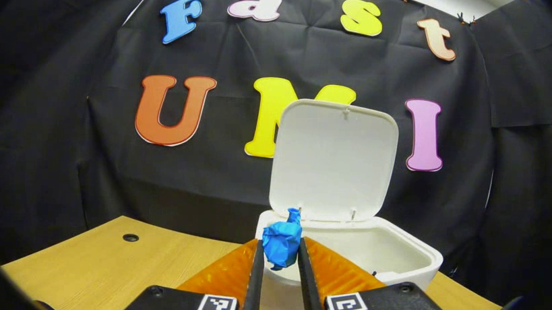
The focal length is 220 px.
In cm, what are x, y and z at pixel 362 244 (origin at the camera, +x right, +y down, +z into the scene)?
(13.0, 15.6, 28.2)

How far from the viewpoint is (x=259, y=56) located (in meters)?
0.666

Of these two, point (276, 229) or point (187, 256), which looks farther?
point (187, 256)

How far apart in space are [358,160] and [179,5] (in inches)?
39.67

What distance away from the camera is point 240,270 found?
102 mm

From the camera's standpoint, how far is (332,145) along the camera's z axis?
289mm

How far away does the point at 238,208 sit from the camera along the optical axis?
632 mm

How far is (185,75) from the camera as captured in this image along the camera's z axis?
658 mm

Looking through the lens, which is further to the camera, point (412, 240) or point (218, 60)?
point (218, 60)

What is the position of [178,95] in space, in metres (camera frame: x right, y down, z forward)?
(-0.332, -0.227, 0.656)

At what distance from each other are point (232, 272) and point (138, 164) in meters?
0.699

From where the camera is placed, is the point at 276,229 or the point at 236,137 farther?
the point at 236,137

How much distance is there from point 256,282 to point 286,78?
67.7cm

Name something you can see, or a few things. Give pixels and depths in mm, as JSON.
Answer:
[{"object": "blue crumpled paper", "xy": [282, 240], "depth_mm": 137}, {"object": "white bin", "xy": [416, 256], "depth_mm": 180}]

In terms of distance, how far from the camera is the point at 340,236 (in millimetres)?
286

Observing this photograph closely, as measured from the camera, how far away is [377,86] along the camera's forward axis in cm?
65.3

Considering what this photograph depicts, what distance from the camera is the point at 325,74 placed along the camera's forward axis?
0.663m

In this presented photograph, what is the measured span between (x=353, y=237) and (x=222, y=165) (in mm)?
466
